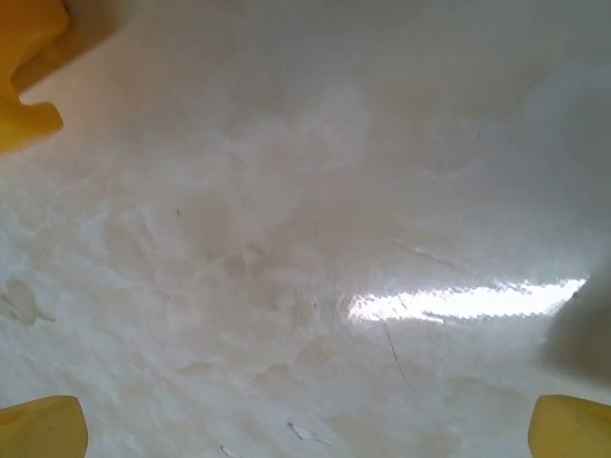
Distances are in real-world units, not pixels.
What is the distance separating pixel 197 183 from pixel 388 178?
56mm

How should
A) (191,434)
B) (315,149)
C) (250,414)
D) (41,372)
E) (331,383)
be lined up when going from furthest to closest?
1. (41,372)
2. (191,434)
3. (250,414)
4. (331,383)
5. (315,149)

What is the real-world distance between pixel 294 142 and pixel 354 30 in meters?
0.028

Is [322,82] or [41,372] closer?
[322,82]

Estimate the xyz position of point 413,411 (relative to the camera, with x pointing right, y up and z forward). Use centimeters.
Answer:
(3.0, -5.1, 12.5)

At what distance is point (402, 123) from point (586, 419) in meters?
0.063

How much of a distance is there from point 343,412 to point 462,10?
115mm

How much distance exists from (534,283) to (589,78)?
1.59 inches

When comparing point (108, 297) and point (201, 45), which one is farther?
point (108, 297)

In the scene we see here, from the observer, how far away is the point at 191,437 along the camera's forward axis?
7.92 inches

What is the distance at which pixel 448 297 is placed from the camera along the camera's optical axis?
10.4cm

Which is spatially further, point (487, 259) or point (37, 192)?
point (37, 192)

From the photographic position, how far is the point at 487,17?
7.7 cm

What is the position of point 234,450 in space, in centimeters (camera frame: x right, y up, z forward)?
(-3.0, -9.3, 18.7)

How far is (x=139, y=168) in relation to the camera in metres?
0.136

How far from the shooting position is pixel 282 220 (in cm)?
11.8

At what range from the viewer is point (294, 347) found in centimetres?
13.8

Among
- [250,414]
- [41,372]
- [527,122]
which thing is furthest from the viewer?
[41,372]

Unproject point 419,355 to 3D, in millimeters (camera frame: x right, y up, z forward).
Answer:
(29, -33, 116)

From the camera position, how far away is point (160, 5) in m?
0.107

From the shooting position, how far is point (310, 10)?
3.56 inches

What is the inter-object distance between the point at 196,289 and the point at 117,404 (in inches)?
4.63

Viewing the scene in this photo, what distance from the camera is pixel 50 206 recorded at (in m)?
0.170
